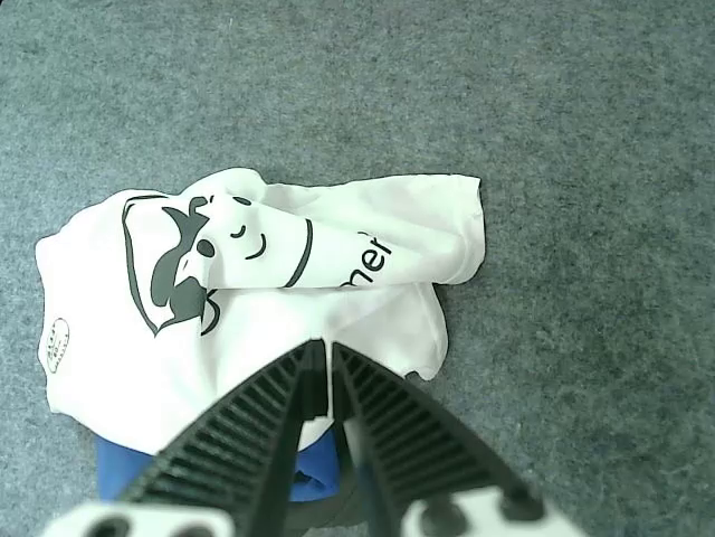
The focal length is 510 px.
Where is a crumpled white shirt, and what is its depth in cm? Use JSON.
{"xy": [223, 291], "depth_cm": 25.6}
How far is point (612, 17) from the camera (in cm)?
33.0
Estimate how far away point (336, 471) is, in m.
0.244
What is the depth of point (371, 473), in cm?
8.9
